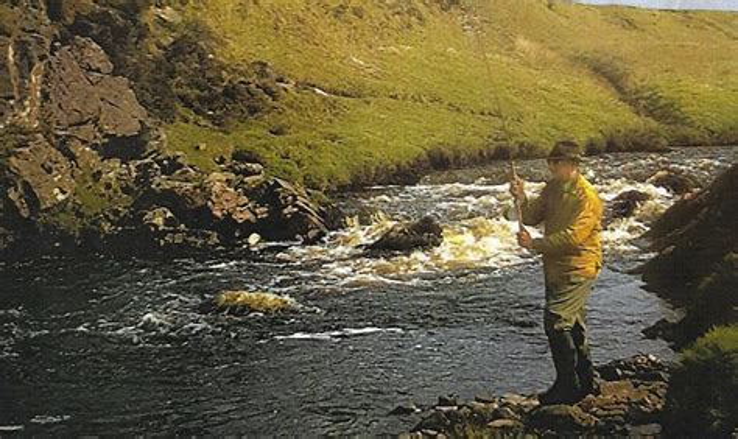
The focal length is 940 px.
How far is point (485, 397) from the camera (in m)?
15.012
